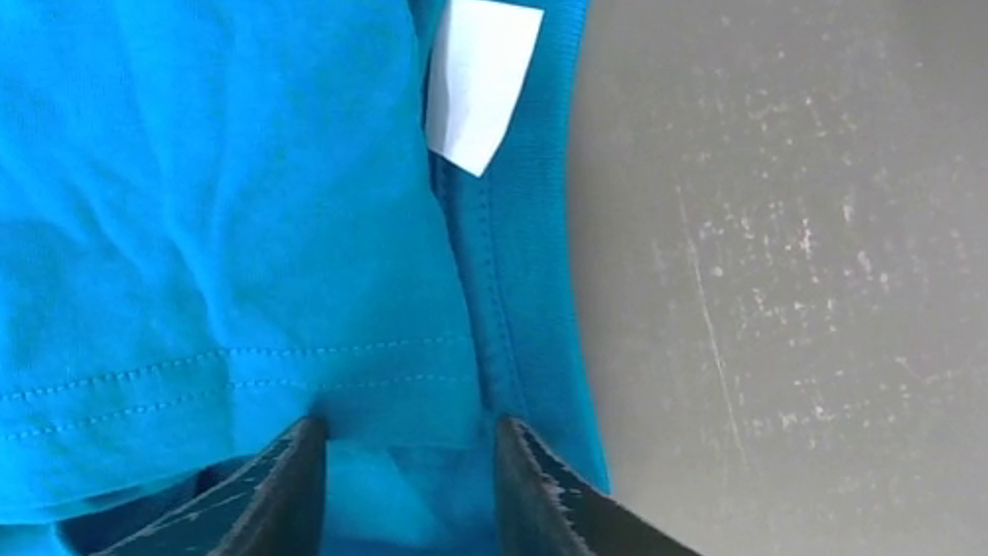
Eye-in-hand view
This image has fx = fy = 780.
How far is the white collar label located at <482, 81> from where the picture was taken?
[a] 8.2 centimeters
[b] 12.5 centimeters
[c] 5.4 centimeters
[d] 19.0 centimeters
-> b
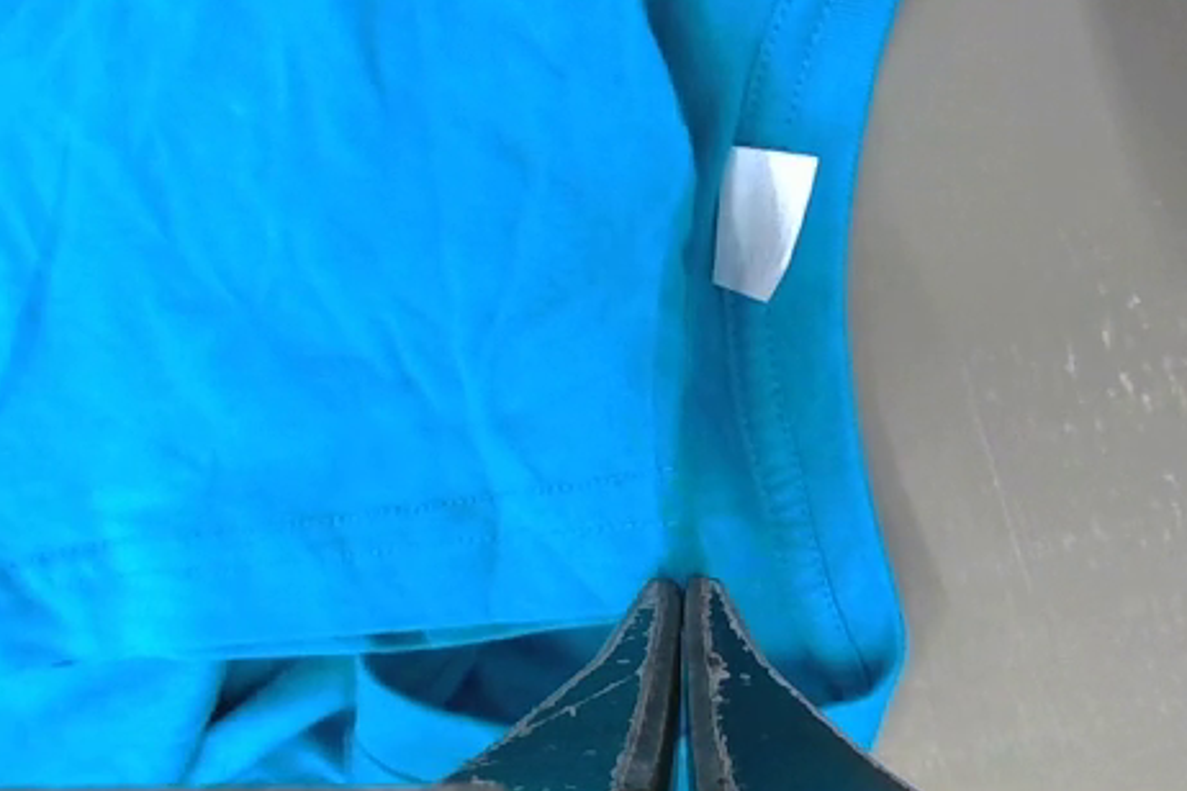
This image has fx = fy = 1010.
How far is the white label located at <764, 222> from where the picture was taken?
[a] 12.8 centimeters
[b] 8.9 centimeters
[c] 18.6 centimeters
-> c
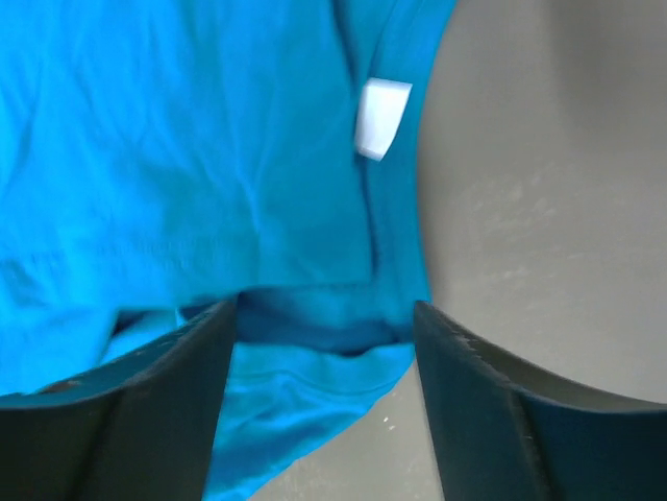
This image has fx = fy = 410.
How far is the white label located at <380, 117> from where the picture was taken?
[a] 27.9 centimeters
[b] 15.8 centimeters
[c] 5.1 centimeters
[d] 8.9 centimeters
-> b
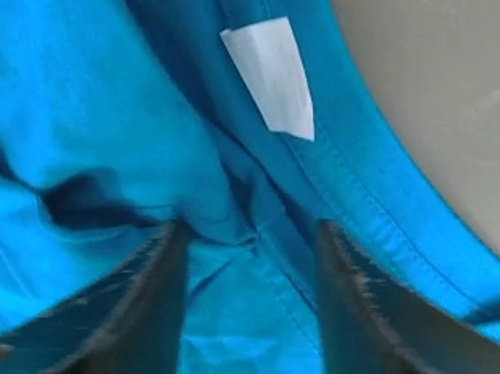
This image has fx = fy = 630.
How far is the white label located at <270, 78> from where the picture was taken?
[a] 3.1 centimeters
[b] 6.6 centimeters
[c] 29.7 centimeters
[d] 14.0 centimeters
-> d
